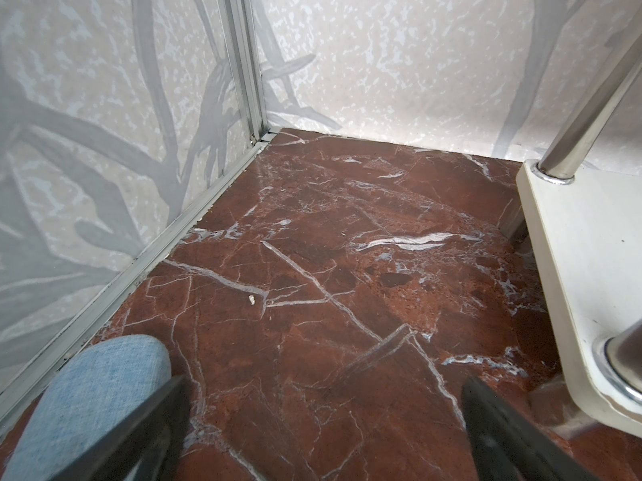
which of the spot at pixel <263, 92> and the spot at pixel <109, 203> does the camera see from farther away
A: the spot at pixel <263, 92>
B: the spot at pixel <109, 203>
A
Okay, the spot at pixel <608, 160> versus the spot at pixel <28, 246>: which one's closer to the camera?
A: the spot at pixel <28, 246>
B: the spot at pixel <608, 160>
A
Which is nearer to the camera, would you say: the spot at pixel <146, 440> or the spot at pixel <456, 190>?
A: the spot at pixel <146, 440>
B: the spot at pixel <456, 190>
A
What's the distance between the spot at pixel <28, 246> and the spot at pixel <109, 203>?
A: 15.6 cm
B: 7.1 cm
B
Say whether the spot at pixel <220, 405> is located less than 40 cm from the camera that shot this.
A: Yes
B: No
A
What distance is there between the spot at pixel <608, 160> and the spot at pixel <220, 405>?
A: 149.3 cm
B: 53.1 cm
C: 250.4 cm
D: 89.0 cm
B
